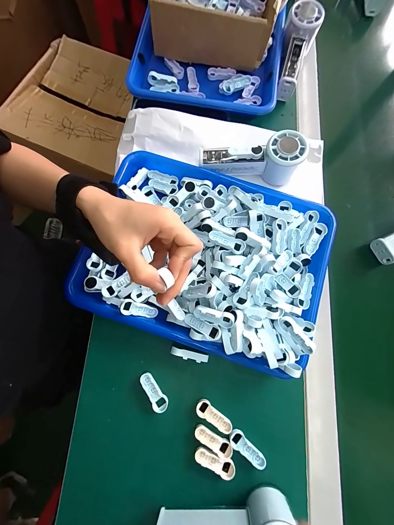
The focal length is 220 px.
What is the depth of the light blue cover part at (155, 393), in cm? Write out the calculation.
Opposite edges: (144, 372), (164, 412)
Real size: about 5.7 cm
Size in pixels = sqrt((164 - 144)^2 + (412 - 372)^2) = 45 px
Depth = focal length * real size / size in pixels = 220 * 5.7 / 45 = 27.9 cm
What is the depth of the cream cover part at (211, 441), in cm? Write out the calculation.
Opposite edges: (195, 428), (232, 454)
Real size: about 5.6 cm
Size in pixels = sqrt((232 - 195)^2 + (454 - 428)^2) = 45 px
Depth = focal length * real size / size in pixels = 220 * 5.6 / 45 = 27.4 cm
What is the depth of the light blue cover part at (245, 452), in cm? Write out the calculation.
Opposite edges: (231, 432), (264, 469)
Real size: about 6.1 cm
Size in pixels = sqrt((264 - 231)^2 + (469 - 432)^2) = 50 px
Depth = focal length * real size / size in pixels = 220 * 6.1 / 50 = 26.8 cm
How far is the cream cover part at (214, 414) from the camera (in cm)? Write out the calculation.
Opposite edges: (197, 403), (230, 433)
Real size: about 5.7 cm
Size in pixels = sqrt((230 - 197)^2 + (433 - 403)^2) = 45 px
Depth = focal length * real size / size in pixels = 220 * 5.7 / 45 = 27.9 cm
